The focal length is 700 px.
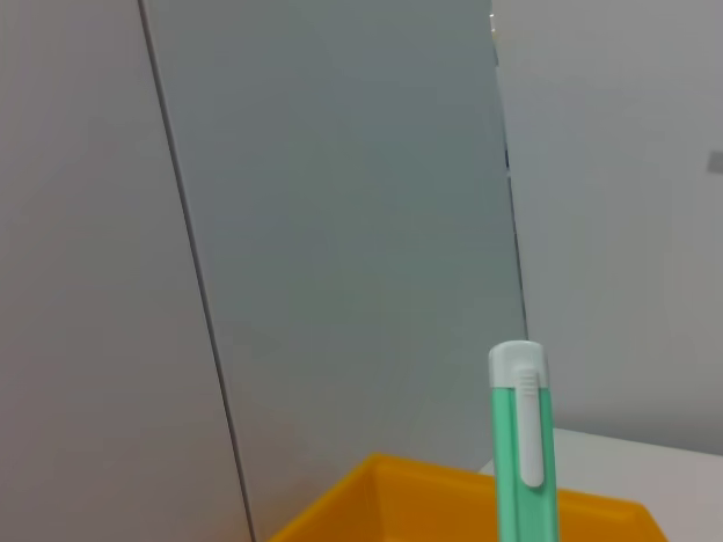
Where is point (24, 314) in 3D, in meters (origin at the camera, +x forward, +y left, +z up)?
(0.358, 0.170, -0.022)

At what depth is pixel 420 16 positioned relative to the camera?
61.1 centimetres

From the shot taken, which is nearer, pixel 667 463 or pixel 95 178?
pixel 95 178

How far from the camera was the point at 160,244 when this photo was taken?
1.361ft

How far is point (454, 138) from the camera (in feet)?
2.15

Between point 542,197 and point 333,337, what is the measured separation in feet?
1.04

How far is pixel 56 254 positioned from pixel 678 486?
543mm

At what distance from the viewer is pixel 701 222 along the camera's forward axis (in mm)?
669

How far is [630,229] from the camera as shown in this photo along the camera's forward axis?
0.70 meters

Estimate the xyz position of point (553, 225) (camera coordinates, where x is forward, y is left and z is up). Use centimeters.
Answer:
(73.5, -19.8, 4.7)

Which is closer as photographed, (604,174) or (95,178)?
(95,178)

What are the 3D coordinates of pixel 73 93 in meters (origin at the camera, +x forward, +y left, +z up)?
(0.374, 0.151, 0.094)

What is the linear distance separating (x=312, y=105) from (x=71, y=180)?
0.19m

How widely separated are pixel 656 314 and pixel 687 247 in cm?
7.4

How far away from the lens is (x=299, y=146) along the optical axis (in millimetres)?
501

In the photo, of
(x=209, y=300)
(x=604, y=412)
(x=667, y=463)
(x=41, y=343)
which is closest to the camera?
(x=41, y=343)

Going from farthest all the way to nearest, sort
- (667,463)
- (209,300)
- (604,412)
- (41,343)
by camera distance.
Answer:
(604,412) → (667,463) → (209,300) → (41,343)

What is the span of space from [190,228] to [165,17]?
0.12 metres

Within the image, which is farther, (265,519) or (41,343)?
(265,519)

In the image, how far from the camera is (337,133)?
53.1 centimetres

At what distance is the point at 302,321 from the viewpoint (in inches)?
19.90

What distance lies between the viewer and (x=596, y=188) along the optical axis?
706mm

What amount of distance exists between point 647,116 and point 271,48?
0.38 meters
